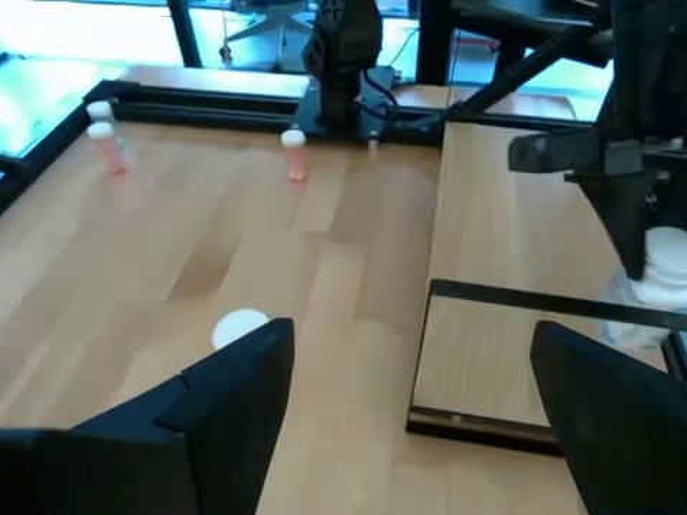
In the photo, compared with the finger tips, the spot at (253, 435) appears lower.
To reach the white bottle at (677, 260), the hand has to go right.
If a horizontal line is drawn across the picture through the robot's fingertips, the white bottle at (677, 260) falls above it.
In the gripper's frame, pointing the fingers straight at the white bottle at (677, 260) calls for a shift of 17.5 cm right and 3.9 cm down.
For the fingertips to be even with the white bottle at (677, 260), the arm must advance 17.0 cm.
